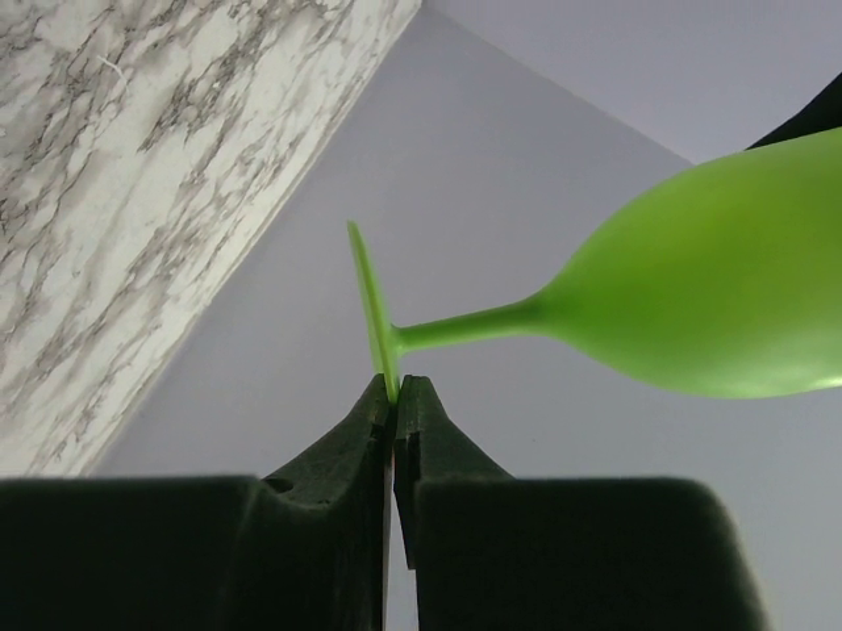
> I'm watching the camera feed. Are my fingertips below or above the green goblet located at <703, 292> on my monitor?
In the image, the fingertips are below the green goblet located at <703, 292>.
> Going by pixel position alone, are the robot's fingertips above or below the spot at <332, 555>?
The robot's fingertips appear above the spot at <332, 555> in the camera image.
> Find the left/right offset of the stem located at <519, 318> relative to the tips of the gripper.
3.6 cm right or so.
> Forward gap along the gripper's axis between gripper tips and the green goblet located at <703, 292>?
Looks like 1.2 cm.
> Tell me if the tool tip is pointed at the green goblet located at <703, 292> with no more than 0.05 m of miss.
no
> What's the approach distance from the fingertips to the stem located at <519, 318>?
The stem located at <519, 318> is 1.9 cm ahead.
